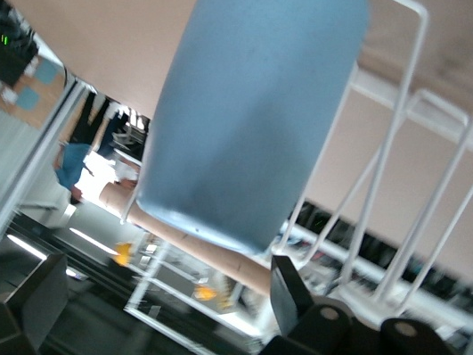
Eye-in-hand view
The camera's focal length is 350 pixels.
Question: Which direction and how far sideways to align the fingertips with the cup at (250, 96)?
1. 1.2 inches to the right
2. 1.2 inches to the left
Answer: 1

